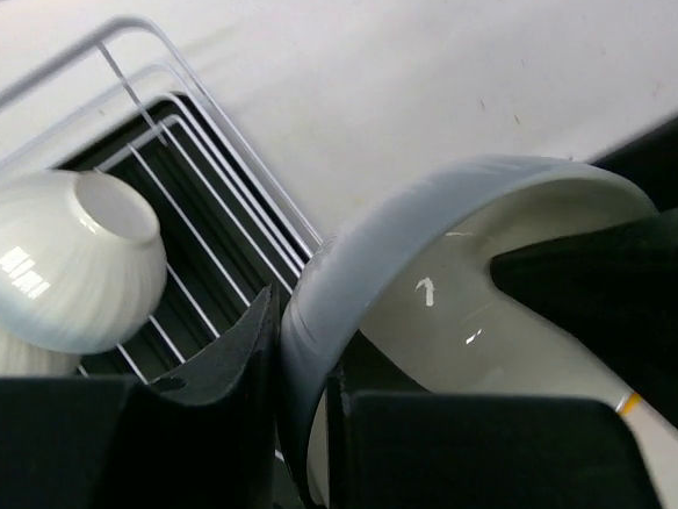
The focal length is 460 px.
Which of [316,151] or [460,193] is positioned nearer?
[460,193]

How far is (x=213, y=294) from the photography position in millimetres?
326

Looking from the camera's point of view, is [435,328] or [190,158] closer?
[435,328]

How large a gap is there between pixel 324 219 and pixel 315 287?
29.6 centimetres

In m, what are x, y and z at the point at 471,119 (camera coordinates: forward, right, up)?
(0.428, 0.125, 0.127)

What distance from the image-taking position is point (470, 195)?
9.6 centimetres

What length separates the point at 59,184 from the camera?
239 millimetres

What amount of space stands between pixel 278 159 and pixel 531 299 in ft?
1.029

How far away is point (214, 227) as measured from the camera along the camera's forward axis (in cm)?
33.5

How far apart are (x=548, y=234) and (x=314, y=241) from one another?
269 mm

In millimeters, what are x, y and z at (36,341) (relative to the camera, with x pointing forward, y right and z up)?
(236, -161, -46)

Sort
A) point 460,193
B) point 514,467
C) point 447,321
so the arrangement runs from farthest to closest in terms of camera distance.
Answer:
1. point 447,321
2. point 460,193
3. point 514,467

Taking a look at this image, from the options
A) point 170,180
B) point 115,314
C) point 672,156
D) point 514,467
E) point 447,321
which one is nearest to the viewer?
point 514,467

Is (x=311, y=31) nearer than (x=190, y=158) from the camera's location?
No

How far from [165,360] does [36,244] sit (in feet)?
0.410

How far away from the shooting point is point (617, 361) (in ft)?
0.391

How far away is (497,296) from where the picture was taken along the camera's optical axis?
0.160 meters

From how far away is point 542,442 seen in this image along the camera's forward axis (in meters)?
0.032

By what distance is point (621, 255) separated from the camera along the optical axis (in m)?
0.094

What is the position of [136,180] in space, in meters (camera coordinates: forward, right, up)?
(0.339, -0.154, 0.056)

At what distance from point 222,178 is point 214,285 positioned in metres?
0.082

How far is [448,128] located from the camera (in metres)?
0.425

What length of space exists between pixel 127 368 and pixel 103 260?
0.109m
